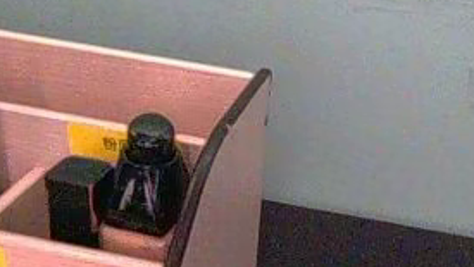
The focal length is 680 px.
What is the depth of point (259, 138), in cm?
31.7
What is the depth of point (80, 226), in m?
0.251
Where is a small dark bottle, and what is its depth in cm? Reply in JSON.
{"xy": [150, 176], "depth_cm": 24.2}
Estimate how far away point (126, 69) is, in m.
0.317
